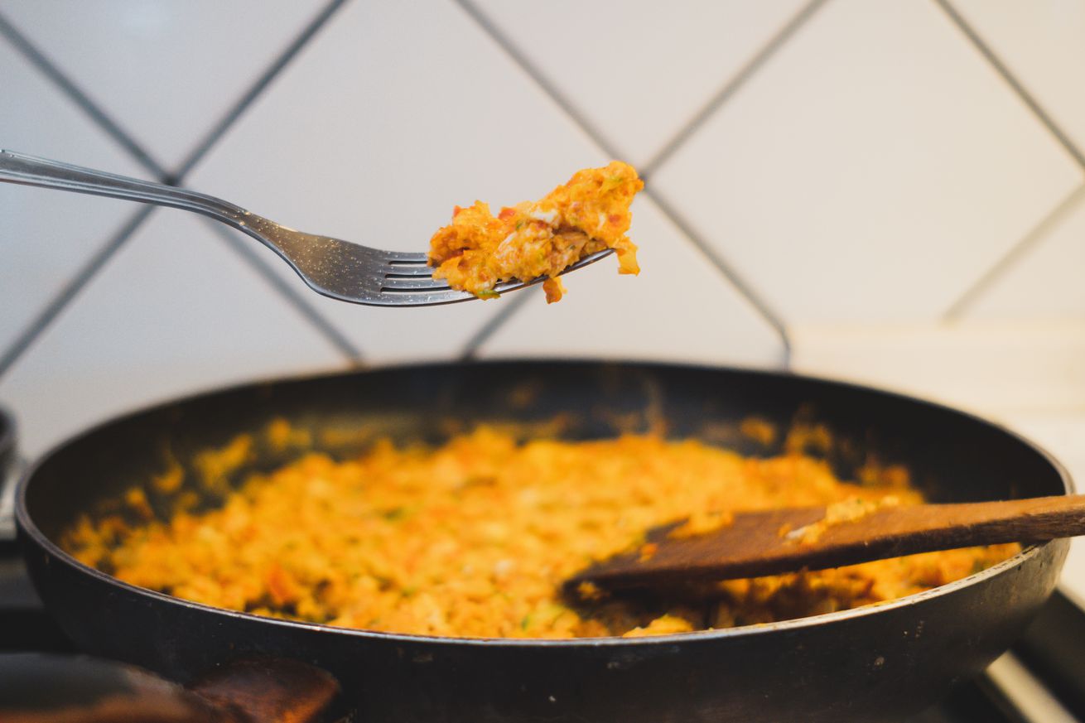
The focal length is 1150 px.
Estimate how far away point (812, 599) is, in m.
0.369
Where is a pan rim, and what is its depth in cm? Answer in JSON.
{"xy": [433, 638], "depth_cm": 28.3}
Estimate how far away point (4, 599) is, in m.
0.410
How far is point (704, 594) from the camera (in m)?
0.381
